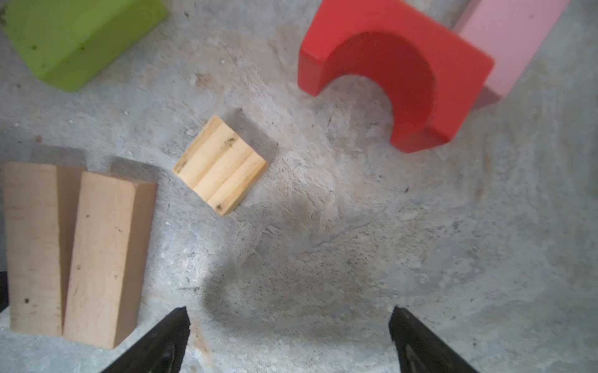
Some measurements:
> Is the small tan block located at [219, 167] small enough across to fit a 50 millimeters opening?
yep
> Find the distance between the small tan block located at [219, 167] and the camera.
90 millimeters
